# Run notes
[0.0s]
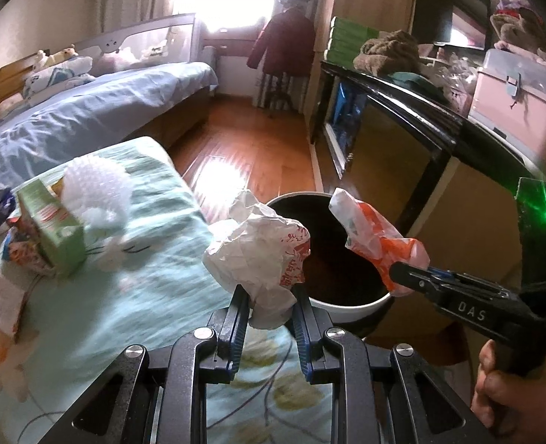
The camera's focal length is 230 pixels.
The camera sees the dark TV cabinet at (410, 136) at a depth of 327 mm.
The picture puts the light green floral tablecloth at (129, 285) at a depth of 156 mm.
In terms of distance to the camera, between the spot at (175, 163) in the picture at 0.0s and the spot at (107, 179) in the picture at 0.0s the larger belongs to the spot at (175, 163) in the picture at 0.0s.
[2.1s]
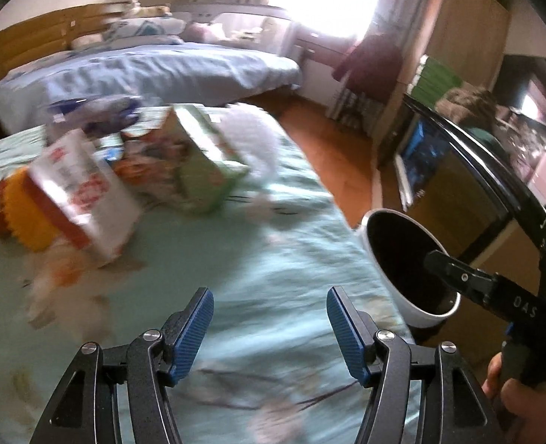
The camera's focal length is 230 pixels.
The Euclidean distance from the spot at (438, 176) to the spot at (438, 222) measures 157 mm.
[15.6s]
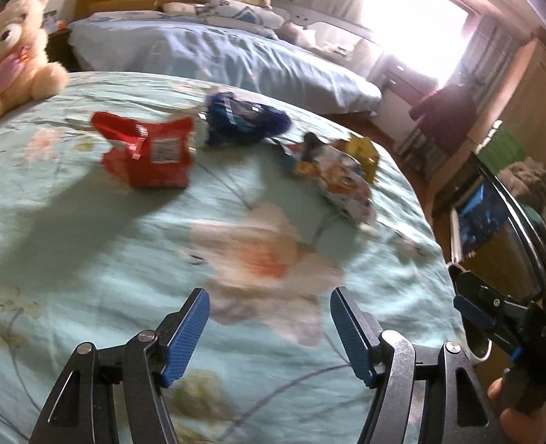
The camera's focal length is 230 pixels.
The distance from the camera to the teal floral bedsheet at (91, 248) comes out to 107 mm.
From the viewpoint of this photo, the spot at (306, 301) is 143 mm away.
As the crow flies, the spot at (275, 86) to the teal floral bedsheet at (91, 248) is 634 mm.
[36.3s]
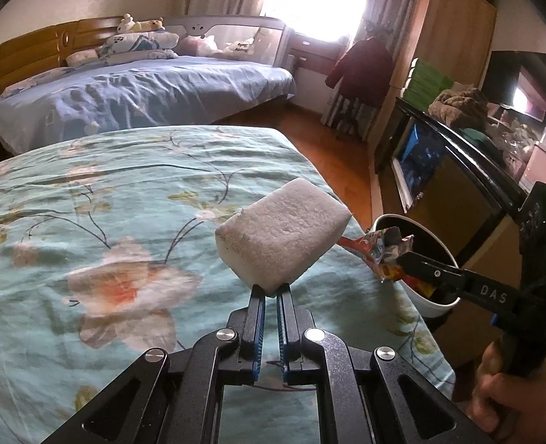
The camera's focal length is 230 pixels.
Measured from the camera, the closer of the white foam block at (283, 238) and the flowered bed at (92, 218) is the white foam block.
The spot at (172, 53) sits 1347 mm from the camera.
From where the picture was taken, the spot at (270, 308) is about 167 mm away.
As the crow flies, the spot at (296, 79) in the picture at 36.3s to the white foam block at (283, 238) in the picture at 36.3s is 2790 mm.
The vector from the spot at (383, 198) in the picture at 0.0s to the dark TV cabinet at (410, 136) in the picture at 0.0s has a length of 143 mm.
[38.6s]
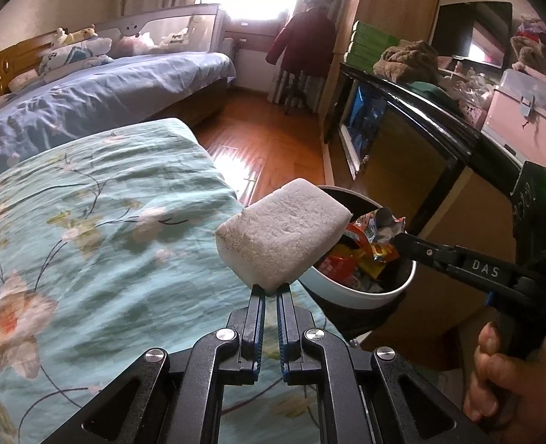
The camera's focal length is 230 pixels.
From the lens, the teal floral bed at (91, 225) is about 173 mm away.
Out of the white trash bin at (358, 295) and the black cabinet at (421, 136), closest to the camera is the white trash bin.
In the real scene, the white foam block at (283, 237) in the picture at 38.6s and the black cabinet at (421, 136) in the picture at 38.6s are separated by 419 mm, point to point.
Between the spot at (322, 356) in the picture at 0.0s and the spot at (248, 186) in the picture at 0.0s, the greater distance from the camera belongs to the spot at (248, 186) in the picture at 0.0s.
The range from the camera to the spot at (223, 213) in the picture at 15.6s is 166 mm.
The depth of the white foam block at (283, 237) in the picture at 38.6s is 127 mm.
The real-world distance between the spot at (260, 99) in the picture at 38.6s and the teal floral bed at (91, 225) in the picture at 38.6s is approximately 2516 mm.
